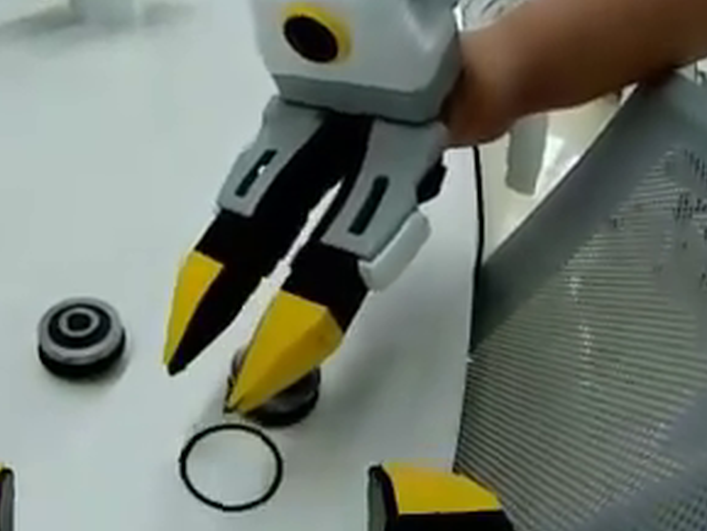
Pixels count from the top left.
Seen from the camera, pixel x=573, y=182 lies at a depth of three hundred fourteen millimetres.
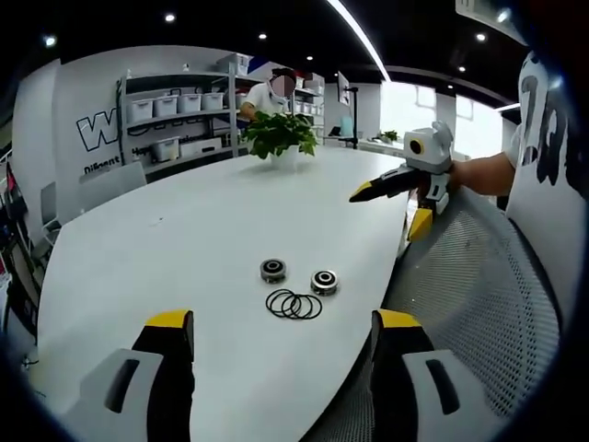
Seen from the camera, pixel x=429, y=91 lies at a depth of three thousand two hundred seventy-nine millimetres.
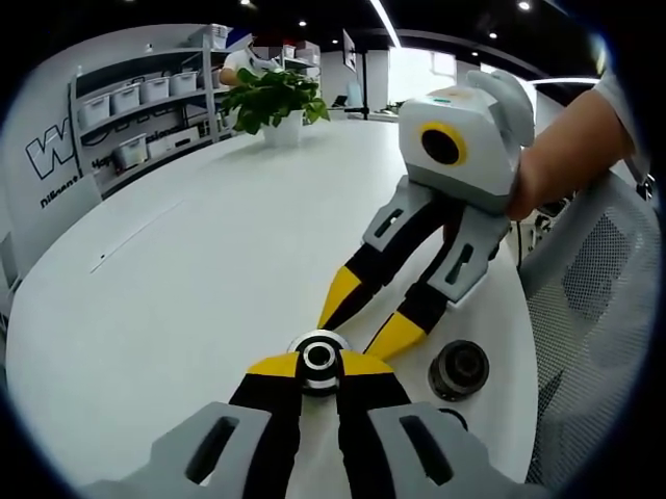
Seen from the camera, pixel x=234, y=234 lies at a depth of two hundred sixty-two millimetres.
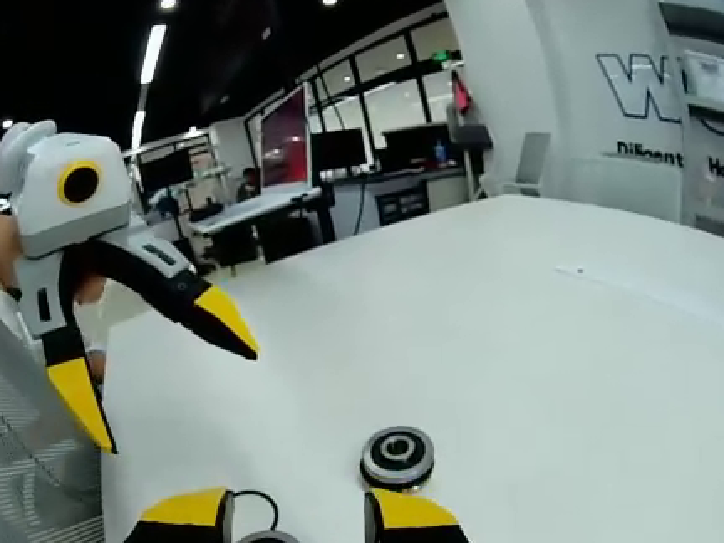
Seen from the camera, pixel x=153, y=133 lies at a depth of four thousand four hundred eight millimetres.
